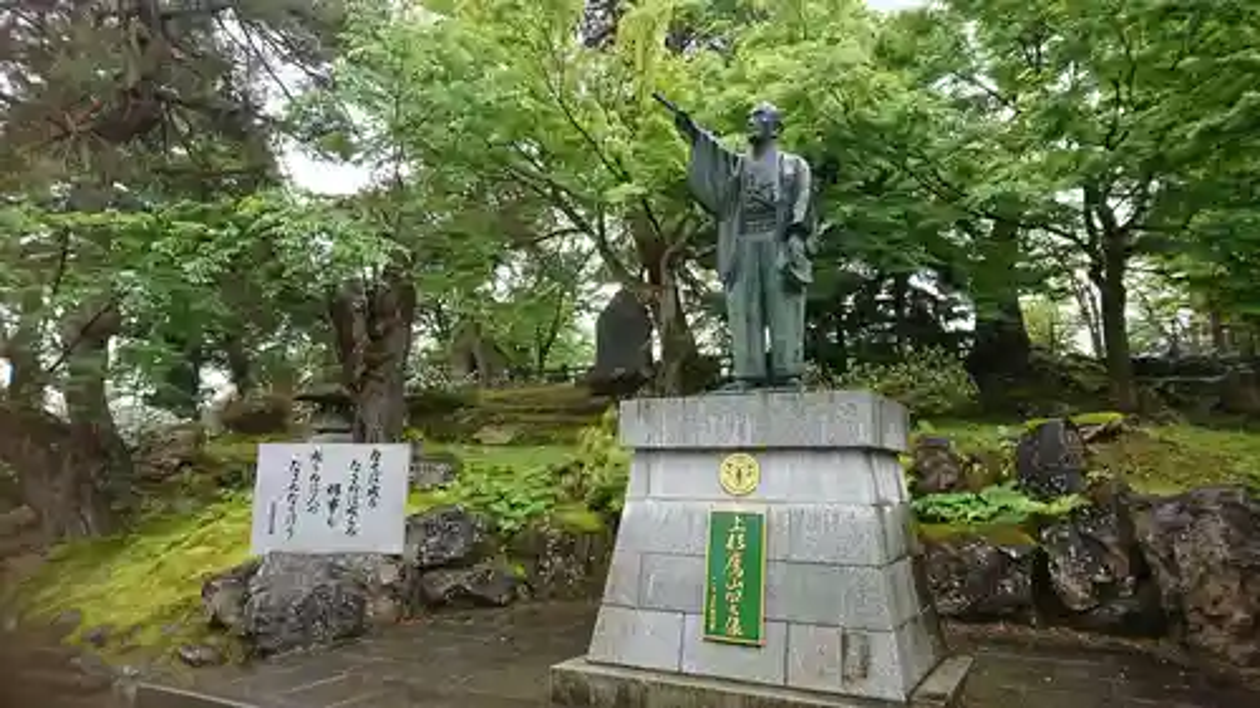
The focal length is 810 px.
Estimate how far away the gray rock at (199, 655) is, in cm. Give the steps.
Opposite edges: (177, 655), (222, 655)
True size ≈ 34.1 cm
Apparent size = 222 - 177 = 45 px
Distance = focal length × true size / apparent size = 810 × 34.1 / 45 = 613.8 cm
